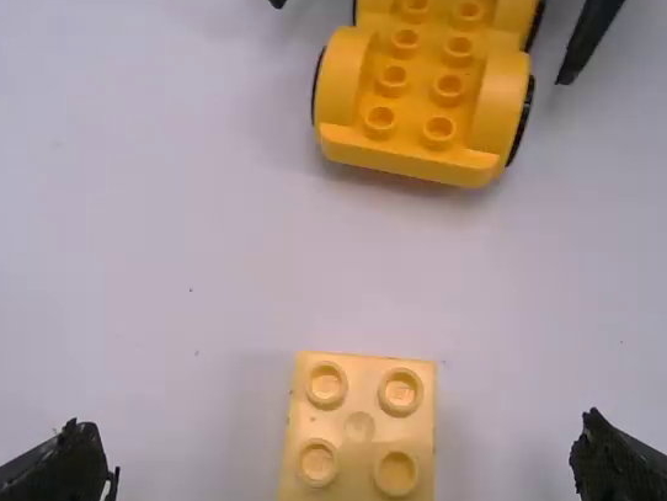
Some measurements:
[request] Please give the horizontal and the vertical move that line up the jaws with the yellow block near [356, 484]. Answer in mm. Positive means right and up.
[reply] [+4, -9]
[request] What's the range from the camera to the yellow block near [356, 484]? Answer in mm.
[reply] 98
